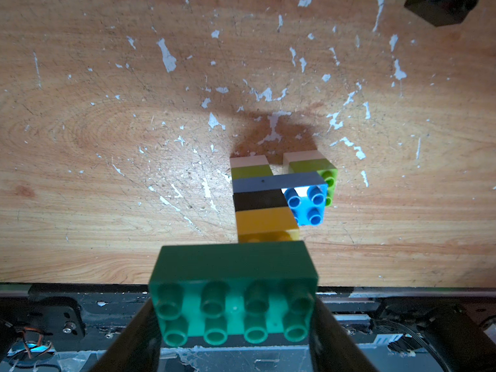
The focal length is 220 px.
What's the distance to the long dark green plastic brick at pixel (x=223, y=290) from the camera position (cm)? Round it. 8 cm
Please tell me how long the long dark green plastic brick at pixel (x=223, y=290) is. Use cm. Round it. 6 cm
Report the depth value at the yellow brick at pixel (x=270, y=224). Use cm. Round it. 11 cm
